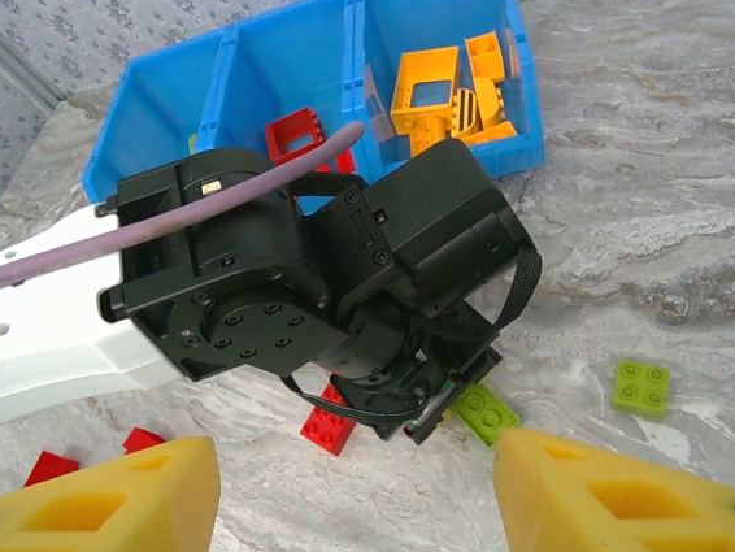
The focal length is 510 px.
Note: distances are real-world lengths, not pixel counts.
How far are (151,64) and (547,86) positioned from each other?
46.6cm

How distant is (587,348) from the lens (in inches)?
15.36

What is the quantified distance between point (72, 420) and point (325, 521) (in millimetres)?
301

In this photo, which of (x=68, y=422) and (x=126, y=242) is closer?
(x=126, y=242)

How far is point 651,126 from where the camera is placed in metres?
0.469

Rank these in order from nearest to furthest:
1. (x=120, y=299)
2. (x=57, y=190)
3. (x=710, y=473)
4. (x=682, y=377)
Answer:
1. (x=120, y=299)
2. (x=710, y=473)
3. (x=682, y=377)
4. (x=57, y=190)

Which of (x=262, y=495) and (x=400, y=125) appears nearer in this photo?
(x=262, y=495)

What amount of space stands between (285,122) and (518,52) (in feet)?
0.915

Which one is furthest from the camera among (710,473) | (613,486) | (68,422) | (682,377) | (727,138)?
(68,422)

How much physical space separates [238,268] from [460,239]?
9.6 cm

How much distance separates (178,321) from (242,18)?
2.230 feet

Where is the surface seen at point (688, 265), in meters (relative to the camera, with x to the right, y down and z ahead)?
(0.248, -0.008, 0.397)

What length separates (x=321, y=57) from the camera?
0.601m

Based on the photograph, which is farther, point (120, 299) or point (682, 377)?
point (682, 377)

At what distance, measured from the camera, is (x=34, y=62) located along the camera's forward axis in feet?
2.780

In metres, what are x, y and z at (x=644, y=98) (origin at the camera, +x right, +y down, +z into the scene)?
(0.265, -0.171, 0.487)

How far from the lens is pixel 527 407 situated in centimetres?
38.3

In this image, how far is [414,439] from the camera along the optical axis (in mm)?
327

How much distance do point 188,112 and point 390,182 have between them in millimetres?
533

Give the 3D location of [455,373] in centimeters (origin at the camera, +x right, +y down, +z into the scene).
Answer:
(5.3, 5.9, 30.9)

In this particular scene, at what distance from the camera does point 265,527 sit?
0.398m

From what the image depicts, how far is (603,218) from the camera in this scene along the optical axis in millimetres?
438

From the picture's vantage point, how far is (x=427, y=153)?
22.8 centimetres
